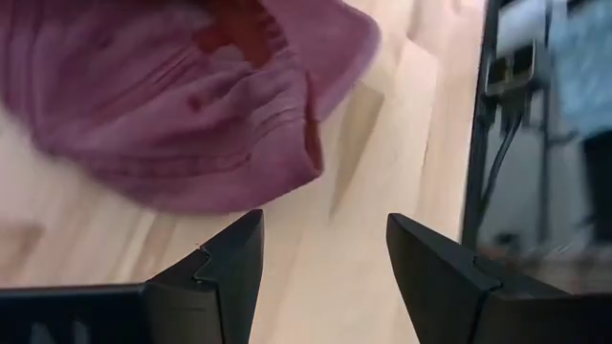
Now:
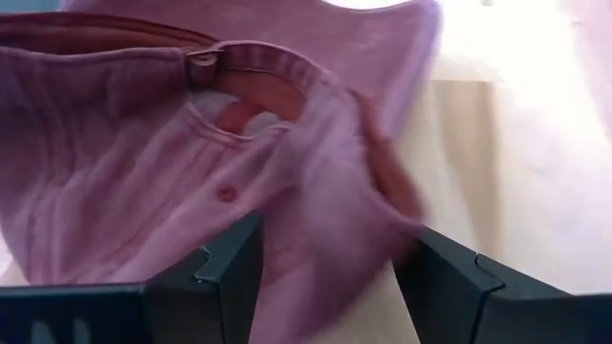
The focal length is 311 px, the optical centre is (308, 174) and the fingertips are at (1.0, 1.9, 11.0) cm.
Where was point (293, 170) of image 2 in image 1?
[244, 105]
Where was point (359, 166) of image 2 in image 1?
[296, 135]
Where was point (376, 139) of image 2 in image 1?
[312, 119]
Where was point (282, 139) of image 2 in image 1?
[244, 79]
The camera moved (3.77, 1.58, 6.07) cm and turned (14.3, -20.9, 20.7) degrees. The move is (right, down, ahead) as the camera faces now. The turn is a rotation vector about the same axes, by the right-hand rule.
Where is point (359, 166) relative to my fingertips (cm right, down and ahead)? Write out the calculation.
Same point in image 1: (296, 135)
Lens distortion: small
Corrected for the turn = (296, 135) rotated by (-14.3, 20.9, -20.7) degrees = (412, 198)
Disparity in x = 412 - 359 = 53 px
Pixels from centre = 412 - 308 = 104 px
Depth = (focal length × move right - pixels from centre × move ahead) / disparity = (311 × 3.77 - 104 × 6.07) / 53 = (1172.47 - 631.28) / 53 = 541.19 / 53 = 10.2 cm
Right of the camera = (x - centre x) × depth / focal length = (359 - 308) × 10.2 / 311 = 1.7 cm
Down from the camera = (y - centre y) × depth / focal length = (166 - 174) × 10.2 / 311 = -0.3 cm
From the fingertips = (right, down, depth) - fingertips = (1.7, -0.3, 10.2) - (1.0, 1.9, 11.0) = (0.7, -2.2, -0.8) cm
Between the fingers? no
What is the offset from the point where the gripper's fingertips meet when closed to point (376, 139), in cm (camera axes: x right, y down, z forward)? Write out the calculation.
Same point in image 1: (312, 119)
Lens distortion: small
Corrected for the turn = (312, 119) rotated by (-14.3, 20.9, -20.7) degrees = (421, 176)
Disparity in x = 421 - 376 = 45 px
Pixels from centre = 421 - 308 = 113 px
Depth = (focal length × move right - pixels from centre × move ahead) / disparity = (311 × 3.77 - 113 × 6.07) / 45 = (1172.47 - 685.91) / 45 = 486.56 / 45 = 10.8 cm
Right of the camera = (x - centre x) × depth / focal length = (376 - 308) × 10.8 / 311 = 2.4 cm
Down from the camera = (y - centre y) × depth / focal length = (139 - 174) × 10.8 / 311 = -1.2 cm
From the fingertips = (right, down, depth) - fingertips = (2.4, -1.2, 10.8) - (1.0, 1.9, 11.0) = (1.4, -3.1, -0.2) cm
Between the fingers? no
